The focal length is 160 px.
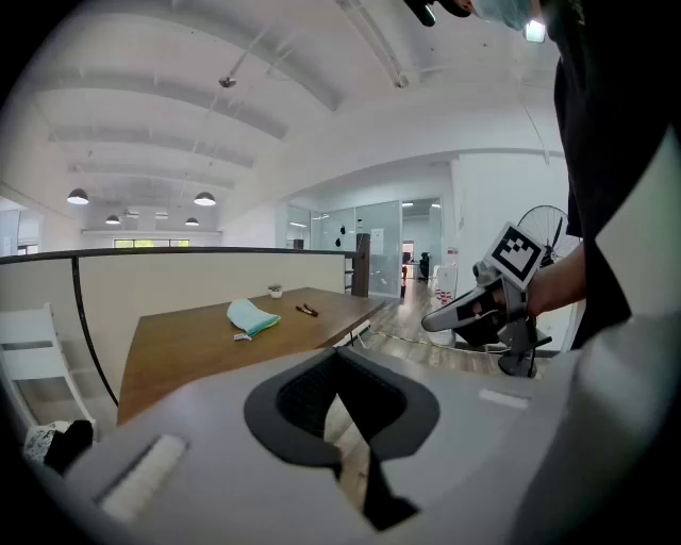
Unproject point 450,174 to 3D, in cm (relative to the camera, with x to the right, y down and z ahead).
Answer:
(243.7, -204.4, 272.1)

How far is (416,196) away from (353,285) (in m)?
2.715

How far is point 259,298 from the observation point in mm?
832

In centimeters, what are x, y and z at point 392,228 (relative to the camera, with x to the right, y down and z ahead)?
(131.1, -97.4, 364.0)

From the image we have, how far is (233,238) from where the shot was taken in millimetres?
4706

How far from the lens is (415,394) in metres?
0.054

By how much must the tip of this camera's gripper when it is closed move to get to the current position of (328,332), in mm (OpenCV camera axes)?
(-35, 147, 376)

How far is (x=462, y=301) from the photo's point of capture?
180 millimetres

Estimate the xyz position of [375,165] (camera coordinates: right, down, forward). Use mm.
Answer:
(513, -1397, 1911)

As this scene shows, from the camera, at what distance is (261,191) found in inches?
137.20

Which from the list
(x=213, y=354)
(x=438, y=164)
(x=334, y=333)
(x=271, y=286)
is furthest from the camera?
(x=438, y=164)

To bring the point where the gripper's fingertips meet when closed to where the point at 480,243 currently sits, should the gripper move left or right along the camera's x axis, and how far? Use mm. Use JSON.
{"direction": "right", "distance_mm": 1350}

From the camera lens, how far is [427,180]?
302.5 centimetres

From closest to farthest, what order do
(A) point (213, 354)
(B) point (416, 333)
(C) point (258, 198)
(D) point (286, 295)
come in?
1. (A) point (213, 354)
2. (D) point (286, 295)
3. (B) point (416, 333)
4. (C) point (258, 198)

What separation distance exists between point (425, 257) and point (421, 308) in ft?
4.844

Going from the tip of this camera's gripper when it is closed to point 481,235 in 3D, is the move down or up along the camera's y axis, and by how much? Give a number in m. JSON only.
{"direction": "up", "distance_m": 0.371}

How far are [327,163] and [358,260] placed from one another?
1.701m

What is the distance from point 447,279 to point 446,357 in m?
1.407

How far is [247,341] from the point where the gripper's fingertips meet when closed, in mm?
423

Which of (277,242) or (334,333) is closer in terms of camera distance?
(334,333)

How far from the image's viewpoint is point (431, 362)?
51.66 inches

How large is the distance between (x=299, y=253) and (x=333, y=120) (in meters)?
2.722

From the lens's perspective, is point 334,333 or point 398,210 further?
point 398,210

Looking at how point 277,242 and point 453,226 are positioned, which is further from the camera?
point 277,242

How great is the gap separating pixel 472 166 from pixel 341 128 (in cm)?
205.7

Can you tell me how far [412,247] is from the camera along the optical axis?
3.938 metres

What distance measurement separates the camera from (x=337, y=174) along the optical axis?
225.9 centimetres
